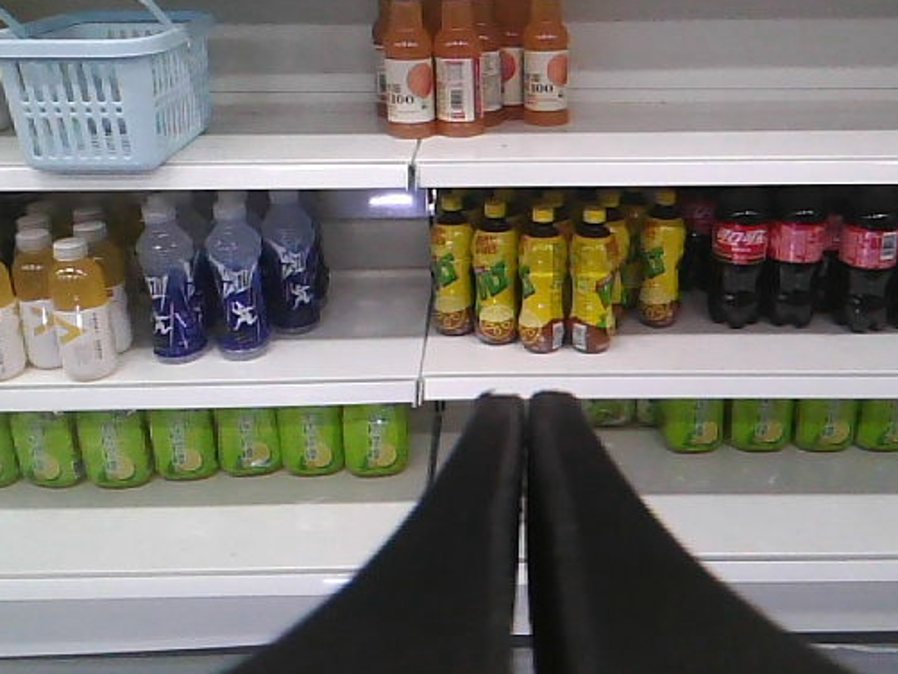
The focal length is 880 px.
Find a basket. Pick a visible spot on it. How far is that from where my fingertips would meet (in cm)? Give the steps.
Where the fingertips would meet: at (519, 459), depth ≈ 12.0 cm
Basket: at (108, 86), depth ≈ 96.8 cm
Ahead = object depth - fingertip depth = 96.8 - 12.0 = 84.8 cm
Right of the fingertips ≈ -44.6 cm
Down from the fingertips ≈ -19.6 cm
Total distance = sqrt(ahead^2 + right^2 + down^2) = sqrt(84.8^2 + (-44.6)^2 + (-19.6)^2) = 97.8 cm
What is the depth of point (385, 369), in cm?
119.6
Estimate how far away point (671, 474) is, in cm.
137.8
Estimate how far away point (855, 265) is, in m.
1.253
